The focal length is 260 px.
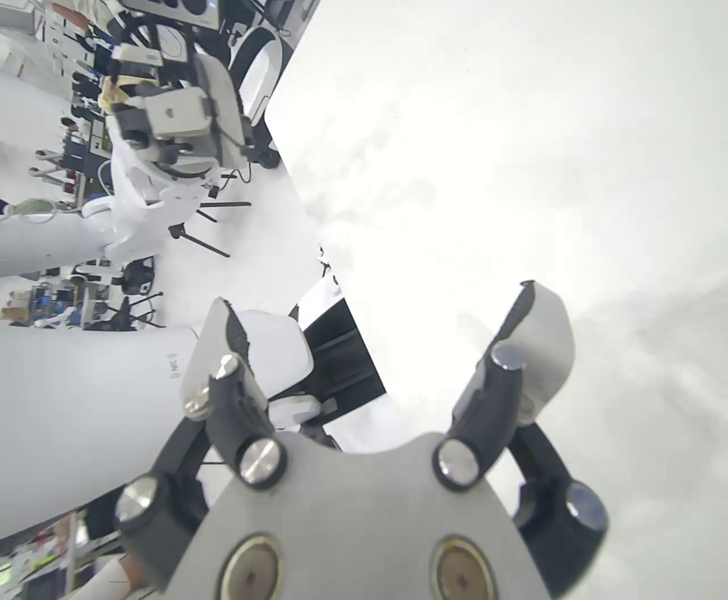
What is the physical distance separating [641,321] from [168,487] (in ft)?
0.842

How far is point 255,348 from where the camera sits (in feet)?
1.515

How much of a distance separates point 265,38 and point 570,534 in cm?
199.8

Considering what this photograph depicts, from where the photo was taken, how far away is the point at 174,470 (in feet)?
0.216

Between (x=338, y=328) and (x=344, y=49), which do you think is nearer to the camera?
(x=344, y=49)

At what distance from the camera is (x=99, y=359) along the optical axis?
0.341 metres

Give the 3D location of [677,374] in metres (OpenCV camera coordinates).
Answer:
(0.188, 0.059, 0.160)

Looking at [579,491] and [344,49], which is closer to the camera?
[579,491]

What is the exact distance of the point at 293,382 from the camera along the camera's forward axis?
1.645ft

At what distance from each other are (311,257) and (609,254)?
1448 mm

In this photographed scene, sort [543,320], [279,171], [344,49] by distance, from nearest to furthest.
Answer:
1. [543,320]
2. [344,49]
3. [279,171]

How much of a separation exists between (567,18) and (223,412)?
1.161ft

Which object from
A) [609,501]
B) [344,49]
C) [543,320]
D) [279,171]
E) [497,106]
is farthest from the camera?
[279,171]

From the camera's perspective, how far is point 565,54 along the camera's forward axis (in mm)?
211

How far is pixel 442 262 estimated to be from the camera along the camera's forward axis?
0.901ft

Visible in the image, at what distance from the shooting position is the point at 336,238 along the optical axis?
388mm

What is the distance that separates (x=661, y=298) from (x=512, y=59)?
0.238 m

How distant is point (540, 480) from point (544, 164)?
0.765 ft

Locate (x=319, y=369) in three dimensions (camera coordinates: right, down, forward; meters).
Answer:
(-0.199, 0.284, 0.819)

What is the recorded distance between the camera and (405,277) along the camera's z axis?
0.994ft

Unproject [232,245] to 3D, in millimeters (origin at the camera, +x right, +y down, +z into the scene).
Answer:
(-1332, -323, 2268)

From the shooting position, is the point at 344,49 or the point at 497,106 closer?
the point at 497,106

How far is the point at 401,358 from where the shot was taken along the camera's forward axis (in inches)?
11.53
